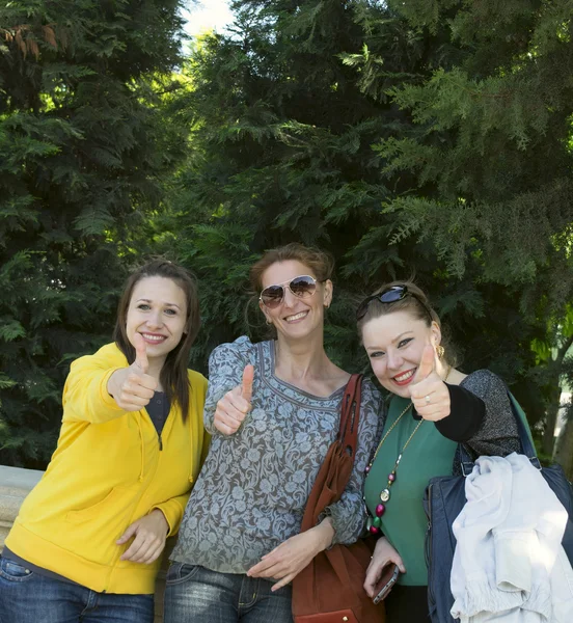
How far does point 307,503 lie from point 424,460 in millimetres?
432

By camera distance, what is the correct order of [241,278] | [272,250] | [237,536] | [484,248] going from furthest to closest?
[241,278] > [484,248] > [272,250] > [237,536]

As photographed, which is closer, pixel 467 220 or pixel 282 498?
pixel 282 498

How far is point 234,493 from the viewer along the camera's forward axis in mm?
2443

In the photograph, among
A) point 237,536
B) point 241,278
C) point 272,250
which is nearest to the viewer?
point 237,536

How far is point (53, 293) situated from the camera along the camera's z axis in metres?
4.95

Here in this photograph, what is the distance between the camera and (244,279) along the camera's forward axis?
14.5 ft

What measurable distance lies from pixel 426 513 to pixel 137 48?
4.40 metres

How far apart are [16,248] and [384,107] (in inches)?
116

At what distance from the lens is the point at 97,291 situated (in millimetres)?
5262

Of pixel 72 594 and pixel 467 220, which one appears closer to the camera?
pixel 72 594

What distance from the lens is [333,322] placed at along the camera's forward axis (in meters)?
4.46

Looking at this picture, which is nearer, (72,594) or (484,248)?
(72,594)

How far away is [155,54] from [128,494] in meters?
3.89

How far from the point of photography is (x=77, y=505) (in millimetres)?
2449

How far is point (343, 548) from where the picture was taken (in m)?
2.48

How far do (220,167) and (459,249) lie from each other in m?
2.32

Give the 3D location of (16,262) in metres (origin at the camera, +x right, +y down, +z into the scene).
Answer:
(-1.93, -0.35, 4.89)

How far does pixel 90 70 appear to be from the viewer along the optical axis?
4.96m

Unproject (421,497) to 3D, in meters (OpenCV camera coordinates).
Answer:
(0.46, 0.63, 2.31)

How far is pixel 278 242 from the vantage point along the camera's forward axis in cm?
470

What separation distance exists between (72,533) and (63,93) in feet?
12.9

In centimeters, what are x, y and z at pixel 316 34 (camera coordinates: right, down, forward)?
(20, -185, 459)
